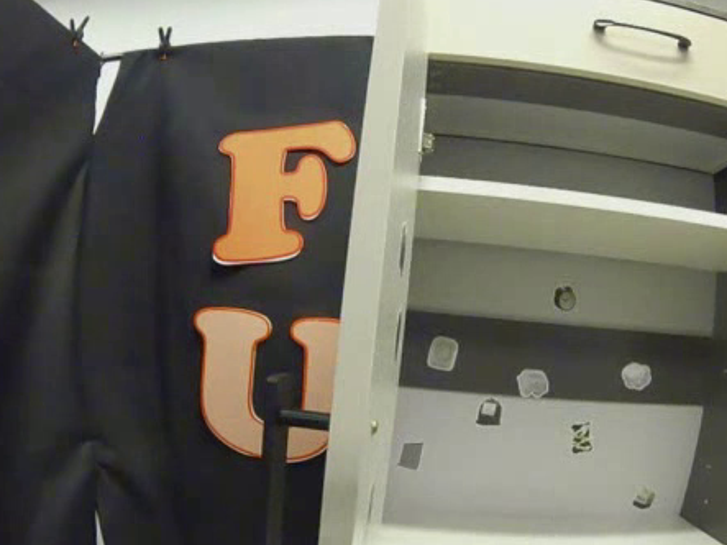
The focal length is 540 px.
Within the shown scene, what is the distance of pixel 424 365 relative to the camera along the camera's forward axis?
324mm

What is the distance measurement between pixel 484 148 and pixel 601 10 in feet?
0.43

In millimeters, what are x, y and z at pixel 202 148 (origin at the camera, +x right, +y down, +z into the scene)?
(-147, -130, 454)

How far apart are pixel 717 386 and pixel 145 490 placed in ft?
1.58

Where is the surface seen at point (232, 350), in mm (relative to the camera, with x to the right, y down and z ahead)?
(-109, 72, 420)

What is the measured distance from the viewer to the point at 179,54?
480mm

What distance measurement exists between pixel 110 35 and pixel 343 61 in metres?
0.30

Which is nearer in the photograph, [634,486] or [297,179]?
[634,486]

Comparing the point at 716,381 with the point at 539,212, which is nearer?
the point at 539,212

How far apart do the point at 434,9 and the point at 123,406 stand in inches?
16.71

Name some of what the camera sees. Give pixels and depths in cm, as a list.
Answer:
- shoe cabinet [617, 38]: 20.9 cm

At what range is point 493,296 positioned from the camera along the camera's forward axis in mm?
325

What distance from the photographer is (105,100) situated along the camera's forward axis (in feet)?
1.53

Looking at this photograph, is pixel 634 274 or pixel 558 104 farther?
pixel 634 274

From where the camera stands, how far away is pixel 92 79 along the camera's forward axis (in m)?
0.45

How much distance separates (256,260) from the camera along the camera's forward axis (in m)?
0.43

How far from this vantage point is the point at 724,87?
19.7 cm

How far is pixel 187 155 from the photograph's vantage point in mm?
455
